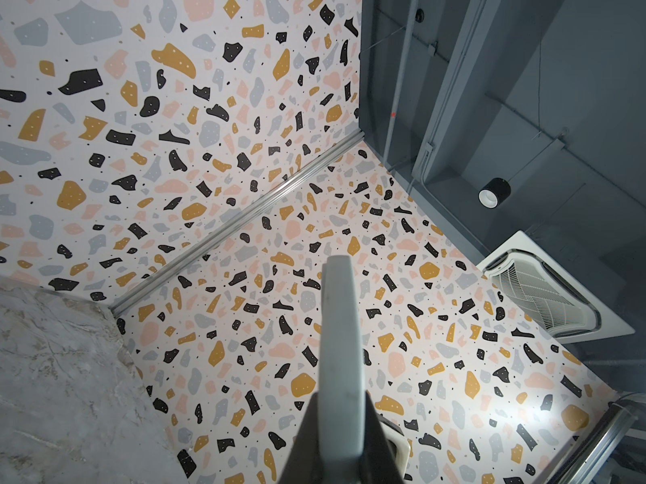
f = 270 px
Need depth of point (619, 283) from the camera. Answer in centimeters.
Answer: 190
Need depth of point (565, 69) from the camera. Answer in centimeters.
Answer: 194
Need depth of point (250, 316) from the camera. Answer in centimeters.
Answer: 81
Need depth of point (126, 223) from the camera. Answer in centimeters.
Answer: 67
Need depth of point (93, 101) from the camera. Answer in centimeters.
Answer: 48
